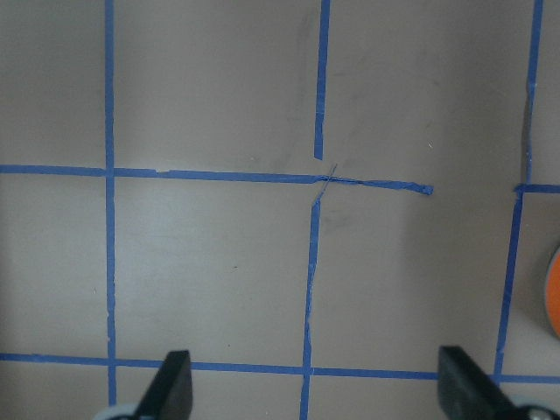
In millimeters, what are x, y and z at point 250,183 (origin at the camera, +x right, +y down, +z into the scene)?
(-37, -32, 479)

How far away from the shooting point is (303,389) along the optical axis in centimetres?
51.4

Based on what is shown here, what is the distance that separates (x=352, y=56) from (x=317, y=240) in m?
0.215

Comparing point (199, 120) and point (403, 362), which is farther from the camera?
point (403, 362)

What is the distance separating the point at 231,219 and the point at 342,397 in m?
0.266

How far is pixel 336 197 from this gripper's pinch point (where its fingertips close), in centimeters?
33.3

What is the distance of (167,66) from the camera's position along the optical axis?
1.517 ft

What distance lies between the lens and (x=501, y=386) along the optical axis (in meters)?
0.510

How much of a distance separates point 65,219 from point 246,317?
0.248 m

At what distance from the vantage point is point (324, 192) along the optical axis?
1.575 feet

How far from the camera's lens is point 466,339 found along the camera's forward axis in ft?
1.646

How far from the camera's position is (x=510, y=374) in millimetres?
507

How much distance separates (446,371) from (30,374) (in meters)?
0.557

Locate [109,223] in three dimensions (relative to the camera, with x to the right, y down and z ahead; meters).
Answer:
(-0.206, 0.016, 0.488)

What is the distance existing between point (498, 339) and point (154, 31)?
548mm

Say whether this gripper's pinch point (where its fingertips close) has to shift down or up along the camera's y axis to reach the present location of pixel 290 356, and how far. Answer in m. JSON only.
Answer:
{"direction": "down", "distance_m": 0.125}

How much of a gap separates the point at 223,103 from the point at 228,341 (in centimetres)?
28.9

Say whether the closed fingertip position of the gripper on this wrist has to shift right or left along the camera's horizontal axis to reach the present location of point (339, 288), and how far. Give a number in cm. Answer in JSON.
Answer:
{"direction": "right", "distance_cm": 5.9}

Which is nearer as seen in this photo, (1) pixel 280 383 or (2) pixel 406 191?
(2) pixel 406 191

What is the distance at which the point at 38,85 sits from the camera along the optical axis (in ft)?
1.527

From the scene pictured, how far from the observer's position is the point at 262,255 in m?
0.491

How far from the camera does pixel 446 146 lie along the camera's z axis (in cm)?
47.1

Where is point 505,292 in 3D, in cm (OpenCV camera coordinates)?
(27.1, 10.0, 49.3)

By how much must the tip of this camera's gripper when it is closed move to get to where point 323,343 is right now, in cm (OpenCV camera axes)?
(4.0, 10.8, 34.5)
